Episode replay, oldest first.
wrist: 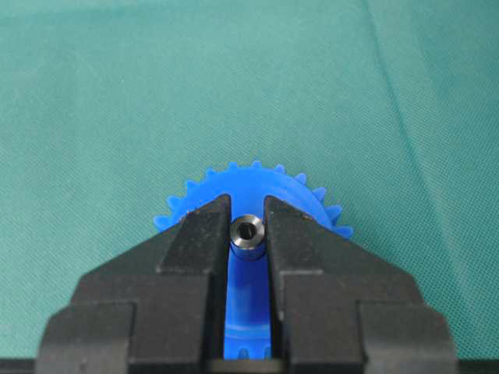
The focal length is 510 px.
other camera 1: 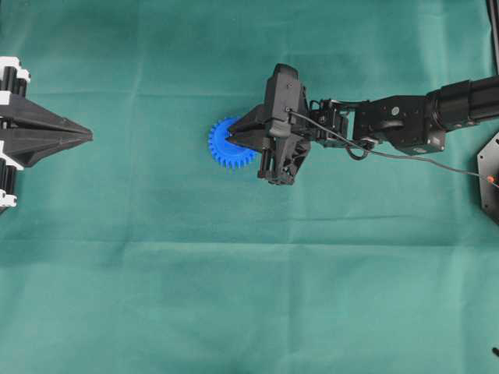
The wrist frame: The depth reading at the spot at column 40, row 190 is 236 millimetres.
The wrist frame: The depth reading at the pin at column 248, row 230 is 150 millimetres.
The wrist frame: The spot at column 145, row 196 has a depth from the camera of 234 millimetres.
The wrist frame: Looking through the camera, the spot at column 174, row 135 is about 248 millimetres away.
